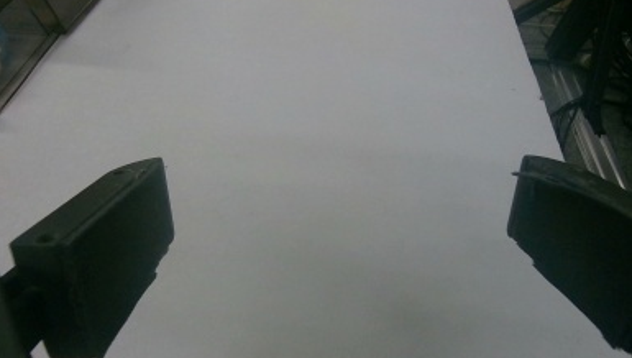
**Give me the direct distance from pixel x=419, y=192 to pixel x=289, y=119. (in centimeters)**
7.3 centimeters

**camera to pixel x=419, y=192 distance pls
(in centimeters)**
15.6 centimeters

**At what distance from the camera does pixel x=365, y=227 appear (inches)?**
5.8 inches

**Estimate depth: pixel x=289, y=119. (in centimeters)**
18.1 centimeters

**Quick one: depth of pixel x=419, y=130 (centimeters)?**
17.6 centimeters

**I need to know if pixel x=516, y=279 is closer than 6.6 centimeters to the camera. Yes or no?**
No

